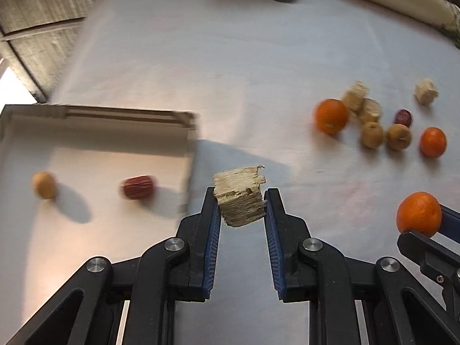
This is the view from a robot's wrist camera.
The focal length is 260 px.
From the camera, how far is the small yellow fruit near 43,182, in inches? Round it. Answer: 7
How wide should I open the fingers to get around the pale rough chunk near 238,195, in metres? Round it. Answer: 0.02
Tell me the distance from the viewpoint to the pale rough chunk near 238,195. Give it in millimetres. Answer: 106
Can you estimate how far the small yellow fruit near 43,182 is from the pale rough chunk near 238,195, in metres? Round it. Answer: 0.18
